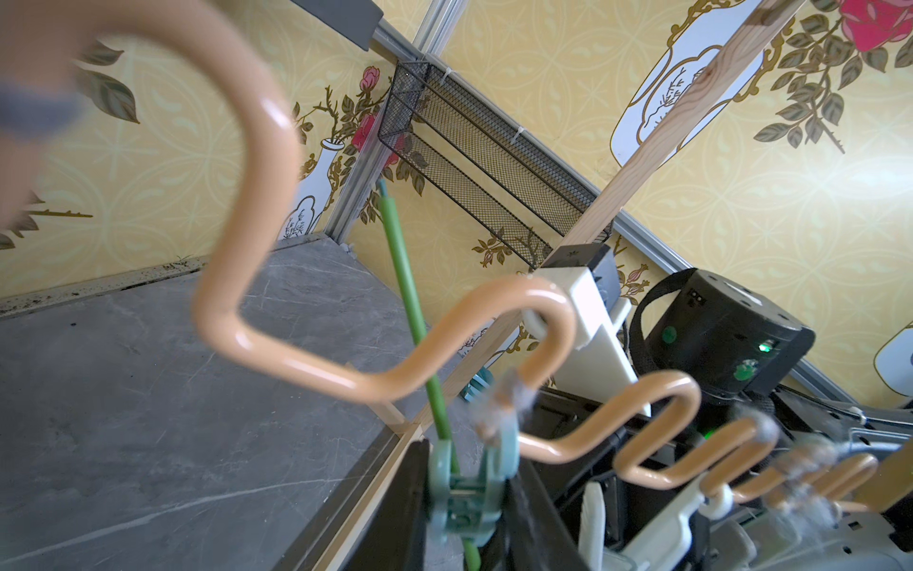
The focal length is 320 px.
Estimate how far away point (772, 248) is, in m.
0.545
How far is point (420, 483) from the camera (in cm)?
7.5
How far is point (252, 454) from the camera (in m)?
0.342
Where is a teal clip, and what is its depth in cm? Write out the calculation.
Position in the image: (451, 490)
Opposite edges: (428, 480), (505, 480)
Apparent span = 505 − 428 = 77 px
Real span ≈ 1.9 cm
Depth = focal length × real span / apparent span = 320 × 1.9 / 77 = 7.9 cm
